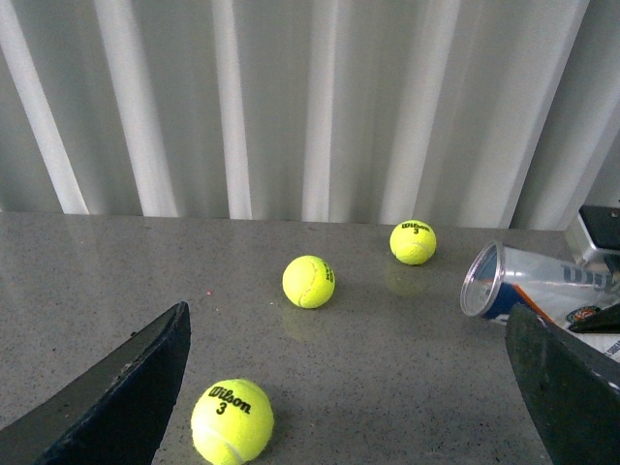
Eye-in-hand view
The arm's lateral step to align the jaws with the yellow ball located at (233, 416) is 7 cm to the left.
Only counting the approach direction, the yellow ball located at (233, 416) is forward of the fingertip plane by 12 cm.
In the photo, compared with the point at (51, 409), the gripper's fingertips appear higher.
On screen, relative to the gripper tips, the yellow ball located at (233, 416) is lower.
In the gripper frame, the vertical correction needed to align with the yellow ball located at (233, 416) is 20 cm down.
